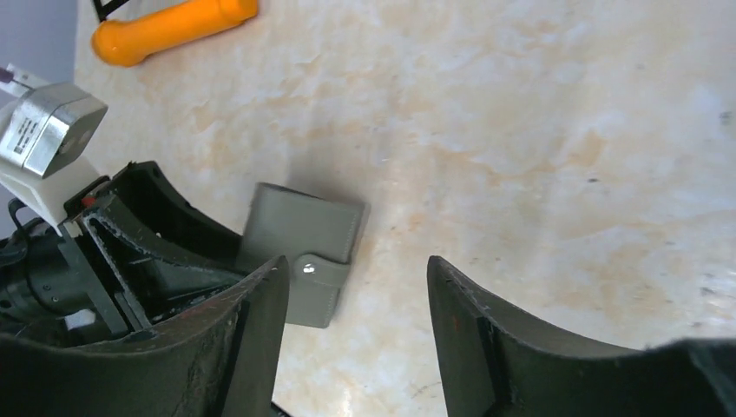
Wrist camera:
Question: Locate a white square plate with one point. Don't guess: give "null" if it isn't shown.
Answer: null

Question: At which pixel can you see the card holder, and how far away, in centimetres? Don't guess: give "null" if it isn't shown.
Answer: <304, 230>, 27 cm

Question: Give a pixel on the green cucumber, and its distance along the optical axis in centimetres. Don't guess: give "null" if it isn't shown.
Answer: null

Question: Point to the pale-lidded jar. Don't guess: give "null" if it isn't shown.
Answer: null

